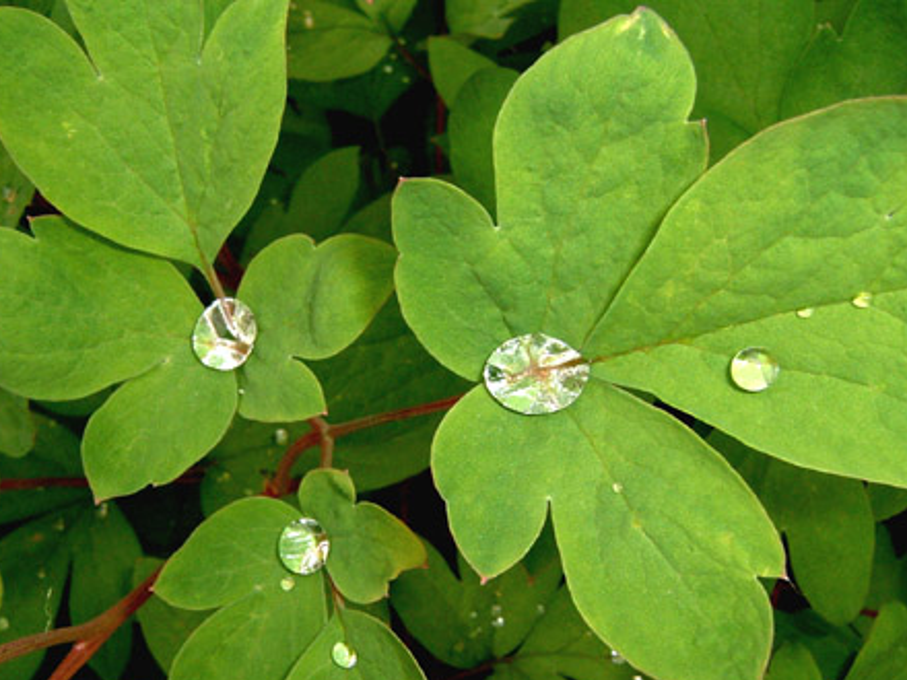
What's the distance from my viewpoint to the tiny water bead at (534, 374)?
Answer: ~0.08 m
